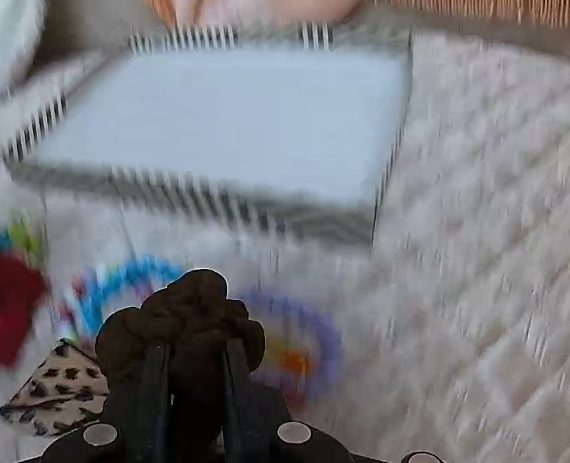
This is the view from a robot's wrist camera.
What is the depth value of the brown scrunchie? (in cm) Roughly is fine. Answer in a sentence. It's roughly 13 centimeters from the lens.
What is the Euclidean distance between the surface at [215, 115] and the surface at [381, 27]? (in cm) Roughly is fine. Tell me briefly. Roughly 24 centimeters in a straight line.
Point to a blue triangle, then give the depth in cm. I'd need a view that shows the blue triangle, and this one doesn't.
